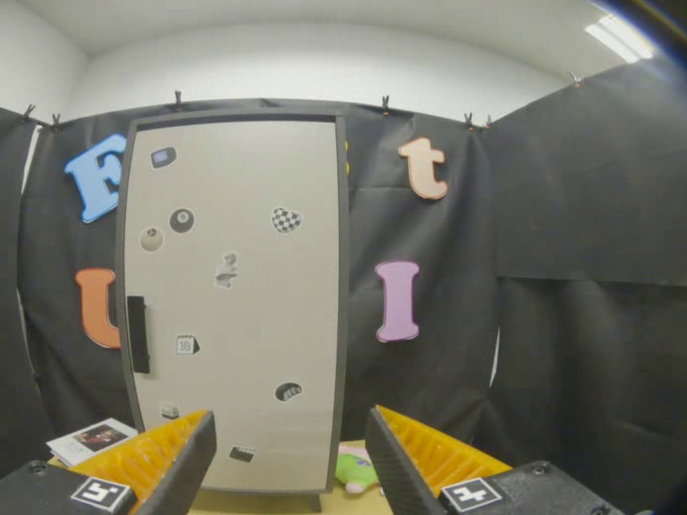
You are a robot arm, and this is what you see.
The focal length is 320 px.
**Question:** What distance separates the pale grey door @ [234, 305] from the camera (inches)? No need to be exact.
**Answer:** 18

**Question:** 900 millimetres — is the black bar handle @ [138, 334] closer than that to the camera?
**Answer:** Yes.

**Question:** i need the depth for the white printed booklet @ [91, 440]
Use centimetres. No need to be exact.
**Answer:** 47

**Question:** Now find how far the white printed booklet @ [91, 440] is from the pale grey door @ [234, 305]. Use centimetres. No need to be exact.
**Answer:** 63

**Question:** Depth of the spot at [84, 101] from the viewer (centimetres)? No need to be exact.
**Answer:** 91

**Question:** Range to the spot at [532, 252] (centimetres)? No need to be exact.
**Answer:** 97

